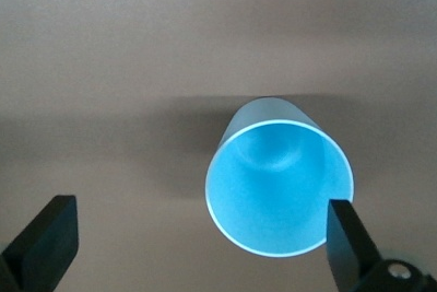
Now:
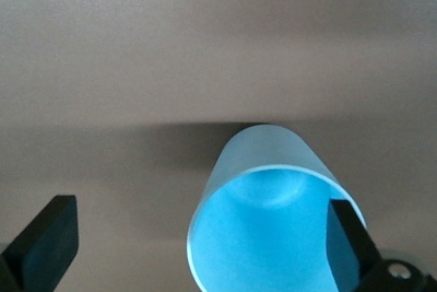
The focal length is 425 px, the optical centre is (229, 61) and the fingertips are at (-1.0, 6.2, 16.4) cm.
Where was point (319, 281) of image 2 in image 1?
[314, 223]
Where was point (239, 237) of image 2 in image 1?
[247, 191]
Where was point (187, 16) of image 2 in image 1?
[202, 4]
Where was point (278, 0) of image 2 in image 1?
out of view
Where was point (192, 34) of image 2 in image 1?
[207, 19]
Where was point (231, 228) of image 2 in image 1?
[239, 184]
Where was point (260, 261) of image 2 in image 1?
[264, 210]
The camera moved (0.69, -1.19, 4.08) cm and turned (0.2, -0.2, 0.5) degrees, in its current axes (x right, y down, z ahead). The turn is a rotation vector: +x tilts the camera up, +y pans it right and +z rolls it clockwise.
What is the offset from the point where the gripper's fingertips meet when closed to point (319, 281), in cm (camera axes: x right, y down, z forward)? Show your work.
In image 1: (314, 223)
Lens distortion: small
Corrected for the turn = (314, 223) rotated by (-0.2, 0.2, -0.5) degrees = (317, 224)
Disparity in y = 224 - 281 = -57 px
Pixels from centre = 224 - 61 = 163 px
Depth = (focal length * move down - pixels from centre * move ahead) / disparity = (425 * (-1.19) - 163 * 4.08) / (-57) = (-505.75 - 665.04) / (-57) = -1170.79 / (-57) = 20.5 cm
Right of the camera = (x - centre x) * depth / focal length = (319 - 229) * 20.5 / 425 = 4.3 cm
Down from the camera = (y - centre y) * depth / focal length = (281 - 61) * 20.5 / 425 = 10.6 cm
From the fingertips = (right, down, depth) - fingertips = (4.3, 10.6, 20.5) - (-1.0, 6.2, 16.4) = (5.3, 4.4, 4.1) cm
Is that point where the fingertips would close? no
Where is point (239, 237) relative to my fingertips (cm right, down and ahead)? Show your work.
In image 1: (247, 191)
Lens distortion: small
Corrected for the turn = (247, 191) rotated by (-0.2, 0.2, -0.5) degrees = (250, 192)
Disparity in y = 192 - 237 = -45 px
Pixels from centre = 192 - 61 = 131 px
Depth = (focal length * move down - pixels from centre * move ahead) / disparity = (425 * (-1.19) - 131 * 4.08) / (-45) = (-505.75 - 534.48) / (-45) = -1040.23 / (-45) = 23.1 cm
Right of the camera = (x - centre x) * depth / focal length = (239 - 229) * 23.1 / 425 = 0.5 cm
Down from the camera = (y - centre y) * depth / focal length = (237 - 61) * 23.1 / 425 = 9.6 cm
From the fingertips = (right, down, depth) - fingertips = (0.5, 9.6, 23.1) - (-1.0, 6.2, 16.4) = (1.5, 3.4, 6.7) cm
Is that point where the fingertips would close? no
